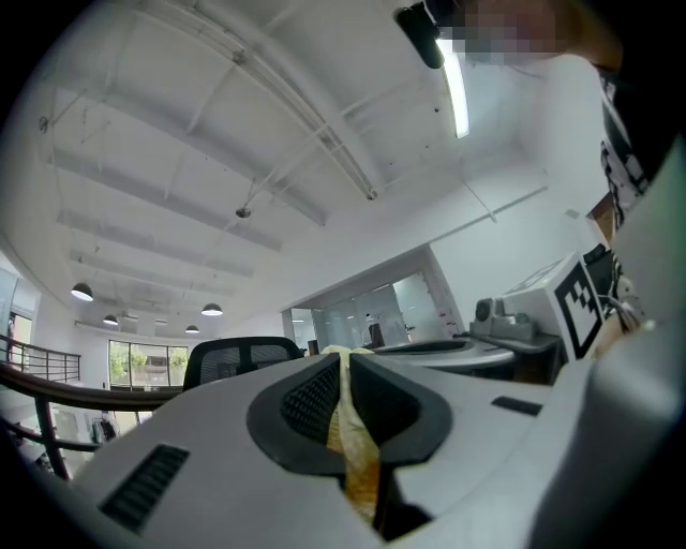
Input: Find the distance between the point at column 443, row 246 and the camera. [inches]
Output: ~82 inches
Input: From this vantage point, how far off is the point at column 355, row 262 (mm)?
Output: ~2811 millimetres
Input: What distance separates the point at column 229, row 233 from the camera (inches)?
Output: ~115 inches
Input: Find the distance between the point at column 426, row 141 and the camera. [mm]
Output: ~1921 millimetres
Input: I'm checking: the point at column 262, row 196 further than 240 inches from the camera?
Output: no
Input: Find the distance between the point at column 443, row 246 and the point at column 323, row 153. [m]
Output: ~2.23 metres
